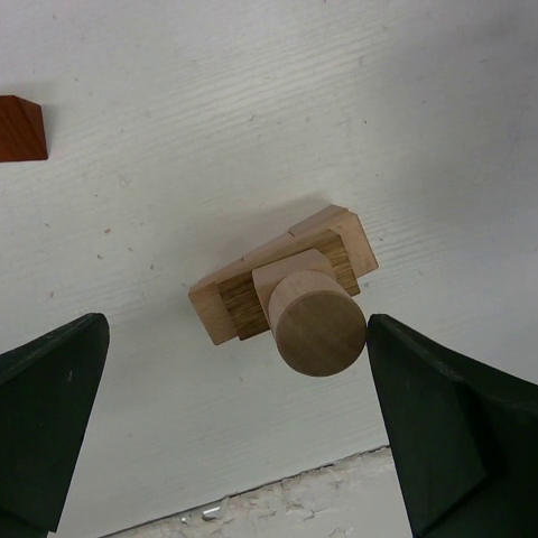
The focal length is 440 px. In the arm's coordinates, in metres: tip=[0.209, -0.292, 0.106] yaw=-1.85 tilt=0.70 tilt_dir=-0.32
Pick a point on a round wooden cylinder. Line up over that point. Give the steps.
Round wooden cylinder: at (317, 327)
Going straight down, the gripper lands at: (233, 310)
Offset right in the picture ≈ 0.026 m
Offset up in the picture ≈ 0.010 m (as if seen from straight overhead; perspective puts the point's pixel below the landing spot)
Picture right, in the arm's axes = (cos(yaw), sin(yaw)) = (cos(-1.85), sin(-1.85)) = (-0.276, -0.961)
Picture up, in the arm's axes = (-sin(yaw), cos(yaw)) = (0.961, -0.276)
Move = offset right * picture right + offset up * picture up = 0.026 * (-0.276, -0.961) + 0.010 * (0.961, -0.276) = (0.002, -0.028) m
Target = tip + move = (0.209, -0.292) + (0.002, -0.028) = (0.211, -0.320) m
Length of the move = sqrt(0.002^2 + (-0.028)^2) = 0.028 m
Lined up already (within 0.02 m)? 0.028 >= 0.02, so no
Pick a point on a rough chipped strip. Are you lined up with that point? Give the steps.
Rough chipped strip: at (340, 499)
Going straight down, the gripper lands at: (233, 310)
Offset right in the picture ≈ 0.069 m
Offset up in the picture ≈ -0.143 m
Picture right, in the arm's axes = (cos(yaw), sin(yaw)) = (cos(-1.85), sin(-1.85)) = (-0.276, -0.961)
Picture up, in the arm's axes = (-sin(yaw), cos(yaw)) = (0.961, -0.276)
Move = offset right * picture right + offset up * picture up = 0.069 * (-0.276, -0.961) + (-0.143) * (0.961, -0.276) = (-0.156, -0.027) m
Target = tip + move = (0.209, -0.292) + (-0.156, -0.027) = (0.053, -0.319) m
Length of the move = sqrt((-0.156)^2 + (-0.027)^2) = 0.158 m
Lined up (within 0.02 m)? 0.158 >= 0.02, so no
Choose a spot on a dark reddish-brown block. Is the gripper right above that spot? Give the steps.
Dark reddish-brown block: at (1, 127)
Going straight down, the gripper lands at: (233, 310)
Offset right in the picture ≈ -0.116 m
Offset up in the picture ≈ 0.085 m
Picture right, in the arm's axes = (cos(yaw), sin(yaw)) = (cos(-1.85), sin(-1.85)) = (-0.276, -0.961)
Picture up, in the arm's axes = (-sin(yaw), cos(yaw)) = (0.961, -0.276)
Move = offset right * picture right + offset up * picture up = -0.116 * (-0.276, -0.961) + 0.085 * (0.961, -0.276) = (0.114, 0.088) m
Target = tip + move = (0.209, -0.292) + (0.114, 0.088) = (0.323, -0.204) m
Length of the move = sqrt(0.114^2 + 0.088^2) = 0.144 m
Lined up (within 0.02 m)? 0.144 >= 0.02, so no
